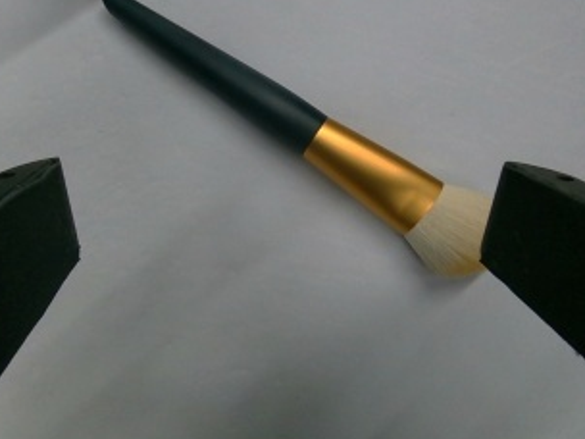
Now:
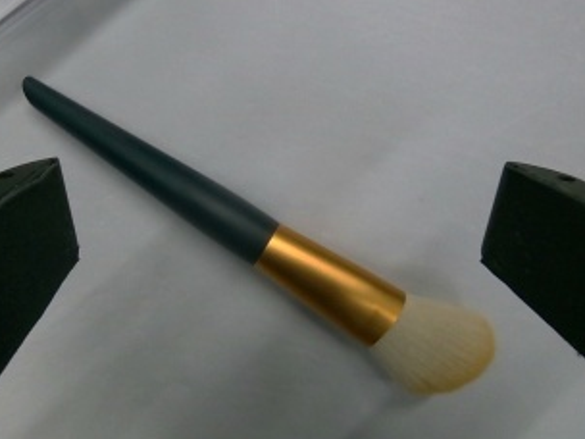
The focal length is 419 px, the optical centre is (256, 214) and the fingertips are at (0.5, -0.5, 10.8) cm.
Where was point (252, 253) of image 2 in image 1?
[302, 143]
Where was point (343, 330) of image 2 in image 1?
[385, 218]
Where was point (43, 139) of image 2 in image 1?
[113, 41]
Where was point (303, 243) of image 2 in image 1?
[351, 135]
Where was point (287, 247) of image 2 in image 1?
[336, 136]
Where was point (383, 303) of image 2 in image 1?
[422, 188]
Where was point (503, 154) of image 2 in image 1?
[522, 81]
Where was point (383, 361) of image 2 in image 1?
[419, 246]
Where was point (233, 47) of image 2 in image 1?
out of view
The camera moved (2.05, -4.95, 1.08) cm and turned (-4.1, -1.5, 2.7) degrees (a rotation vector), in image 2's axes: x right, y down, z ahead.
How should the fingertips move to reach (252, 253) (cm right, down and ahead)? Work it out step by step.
Same point in image 1: (302, 143)
Lens distortion: small
Without the rotation = (302, 143) rotated by (4.1, 1.5, -2.7) degrees = (310, 109)
Disparity in y = 109 − 253 = -144 px
Pixels from centre = 109 − 214 = -105 px
Depth = (focal length × move down − pixels from centre × move ahead) ÷ disparity = (419 × (-4.95) − (-105) × 1.08) ÷ (-144) = (-2074.05 − (-113.4)) ÷ (-144) = -1960.65 ÷ (-144) = 13.6 cm
Right of the camera = (x − centre x) × depth ÷ focal length = (252 − 256) × 13.6 ÷ 419 = -0.1 cm
Down from the camera = (y − centre y) × depth ÷ focal length = (253 − 214) × 13.6 ÷ 419 = 1.3 cm
Offset = (right, down, depth) − fingertips = (-0.1, 1.3, 13.6) − (0.5, -0.5, 10.8) = (-0.6, 1.8, 2.8) cm
If I closed now, would that point be between the fingertips? no
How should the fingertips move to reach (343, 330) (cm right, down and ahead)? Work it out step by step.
Same point in image 1: (385, 218)
Lens distortion: small
Without the rotation = (385, 218) rotated by (4.1, 1.5, -2.7) degrees = (397, 181)
Disparity in y = 181 − 330 = -149 px
Pixels from centre = 181 − 214 = -33 px
Depth = (focal length × move down − pixels from centre × move ahead) ÷ disparity = (419 × (-4.95) − (-33) × 1.08) ÷ (-149) = (-2074.05 − (-35.64)) ÷ (-149) = -2038.41 ÷ (-149) = 13.7 cm
Right of the camera = (x − centre x) × depth ÷ focal length = (343 − 256) × 13.7 ÷ 419 = 2.8 cm
Down from the camera = (y − centre y) × depth ÷ focal length = (330 − 214) × 13.7 ÷ 419 = 3.8 cm
Offset = (right, down, depth) − fingertips = (2.8, 3.8, 13.7) − (0.5, -0.5, 10.8) = (2.3, 4.3, 2.9) cm
If I closed now, would that point be between the fingertips? no
